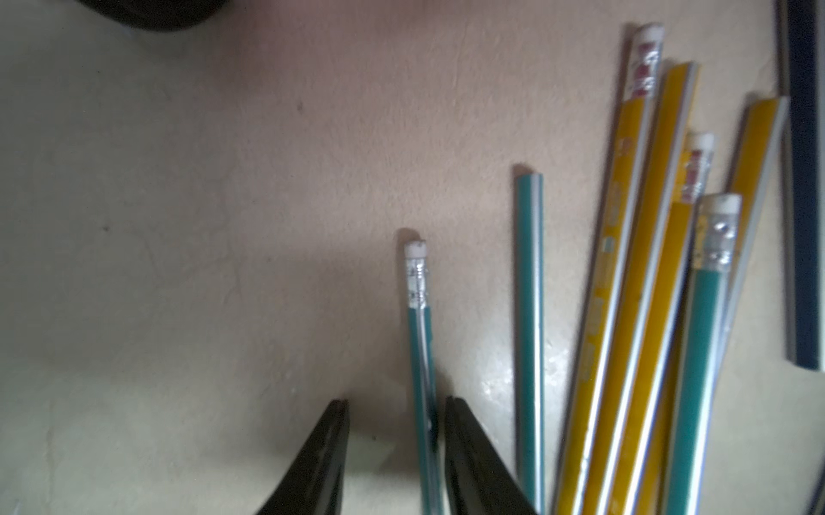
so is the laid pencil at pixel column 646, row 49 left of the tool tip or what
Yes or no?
no
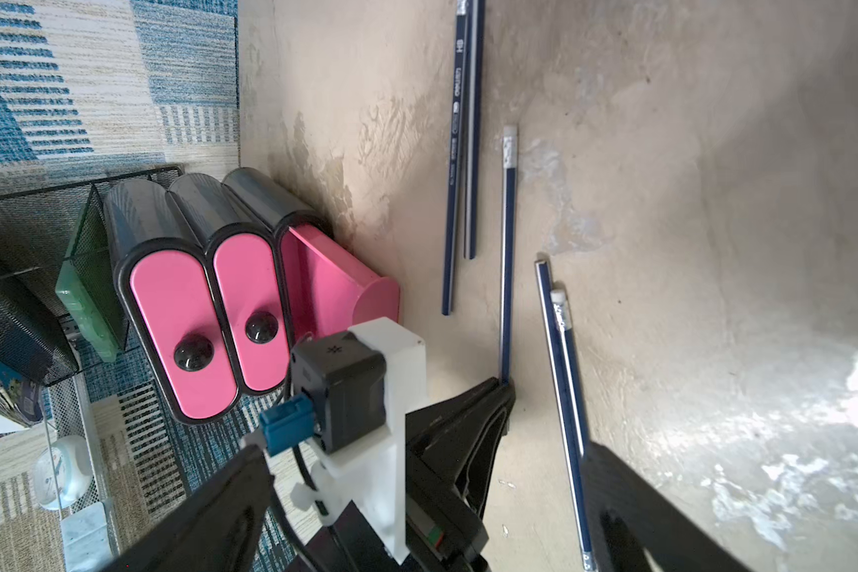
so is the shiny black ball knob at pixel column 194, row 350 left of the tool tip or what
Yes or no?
yes
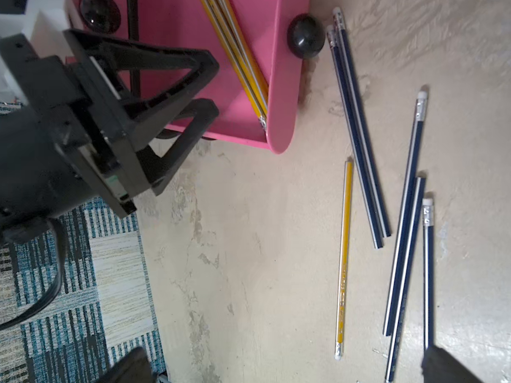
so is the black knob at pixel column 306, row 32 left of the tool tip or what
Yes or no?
no
